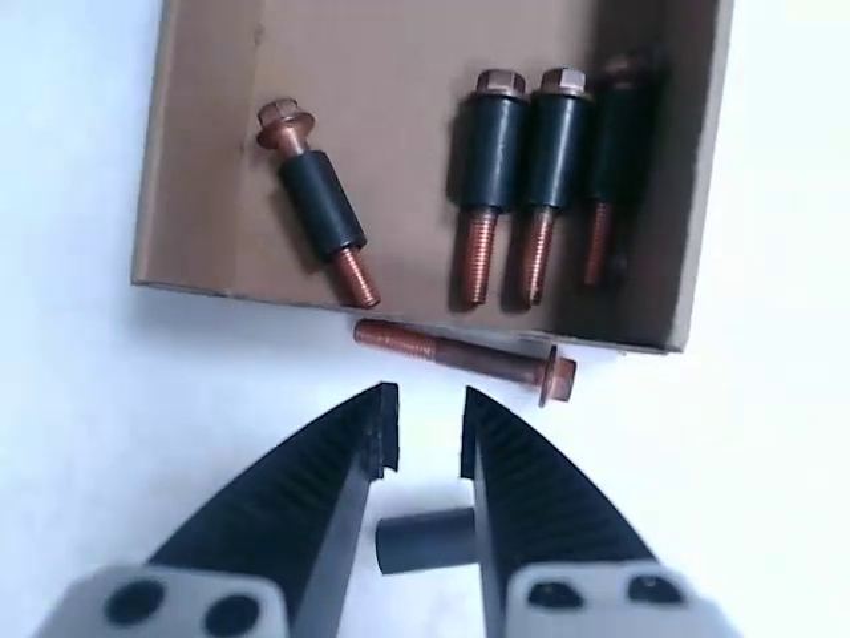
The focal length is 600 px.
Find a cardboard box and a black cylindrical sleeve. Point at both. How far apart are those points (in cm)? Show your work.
Cardboard box: pixel (381, 69), depth ≈ 20.5 cm
Black cylindrical sleeve: pixel (308, 176), depth ≈ 19.0 cm
Gap across the image ≈ 4.5 cm
Depth gap = 20.5 - 19.0 = 1.5 cm
Straight-line distance = sqrt(gap across the image^2 + depth gap^2) = sqrt(4.5^2 + 1.5^2) = 4.7 cm
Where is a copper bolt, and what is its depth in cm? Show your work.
Pixel: (603, 212)
Edges: (593, 287), (604, 204)
Size in pixels = sqrt((604 - 593)^2 + (287 - 204)^2) = 84 px
Actual size ≈ 2.6 cm
Depth = focal length * actual size / size in pixels = 600 * 2.6 / 84 = 18.6 cm
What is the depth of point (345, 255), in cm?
19.6
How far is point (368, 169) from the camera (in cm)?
20.5
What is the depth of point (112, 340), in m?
0.216
